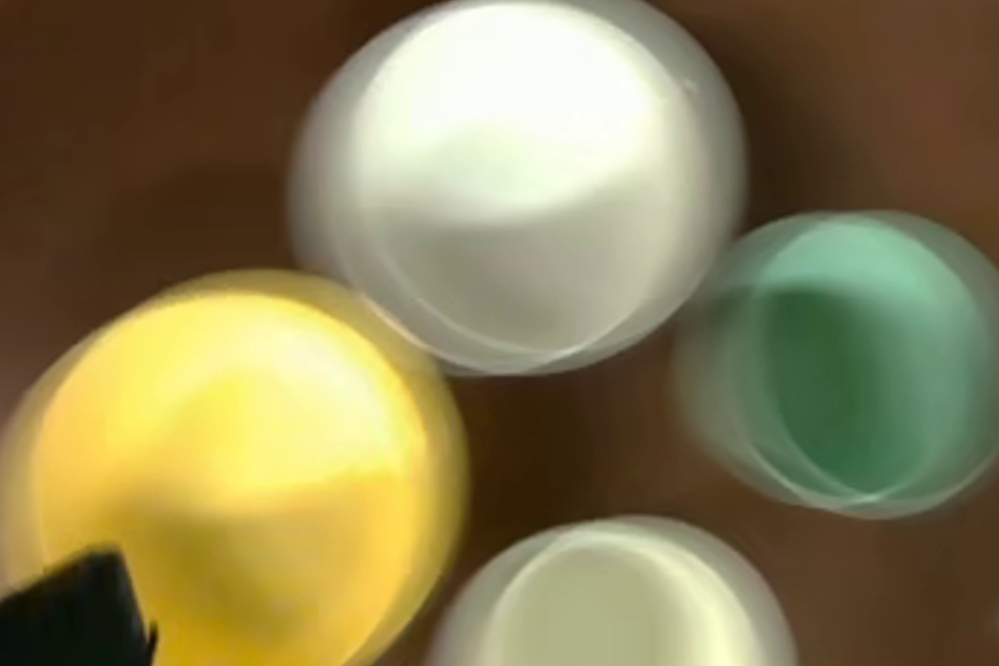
How much more forward travel do the fingers need to be level with the yellow bowl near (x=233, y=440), in m?
Answer:
0.179 m
Do we move right or left to line up with the yellow bowl?
Answer:
left
